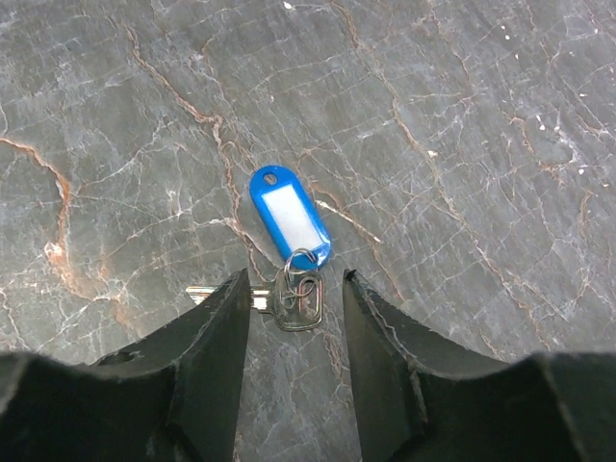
Question: Which is nearer to the camera, would you say: the blue-tagged slim grey metal key at pixel (298, 304) or point (566, 20)?
Answer: the blue-tagged slim grey metal key at pixel (298, 304)

Question: Of the two, point (522, 320) and point (581, 208), which is closest to the camera?
Answer: point (522, 320)

Question: Okay, point (540, 248) versus point (228, 375): which one's closer to the camera?
Answer: point (228, 375)

Question: What is the distance between the camera and point (180, 277)?
Answer: about 6.2 inches

Question: Now find how far point (180, 277) is from the blue-tagged slim grey metal key at pixel (298, 304).
Answer: about 1.9 inches

Question: What distance separates point (357, 153) from the camera?
Answer: about 7.7 inches

Question: Distance from point (566, 20) to point (228, 375)?
Answer: about 11.7 inches

